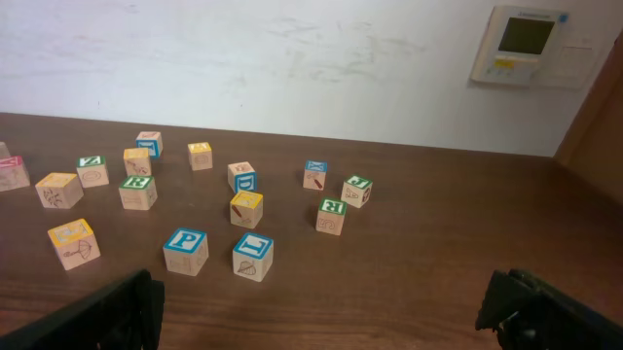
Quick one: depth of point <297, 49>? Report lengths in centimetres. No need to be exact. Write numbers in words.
fifty-six centimetres
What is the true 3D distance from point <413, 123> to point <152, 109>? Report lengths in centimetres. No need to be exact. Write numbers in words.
fifty-two centimetres
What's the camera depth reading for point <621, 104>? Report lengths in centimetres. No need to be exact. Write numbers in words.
fifty-eight centimetres
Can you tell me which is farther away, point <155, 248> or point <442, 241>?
point <442, 241>
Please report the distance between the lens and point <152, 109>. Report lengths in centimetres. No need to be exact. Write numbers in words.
sixty-one centimetres
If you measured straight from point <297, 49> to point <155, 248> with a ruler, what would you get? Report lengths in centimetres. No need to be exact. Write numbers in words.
forty-one centimetres
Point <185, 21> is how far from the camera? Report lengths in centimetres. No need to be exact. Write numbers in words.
fifty-three centimetres
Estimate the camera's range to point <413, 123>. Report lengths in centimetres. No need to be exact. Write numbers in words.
sixty-five centimetres
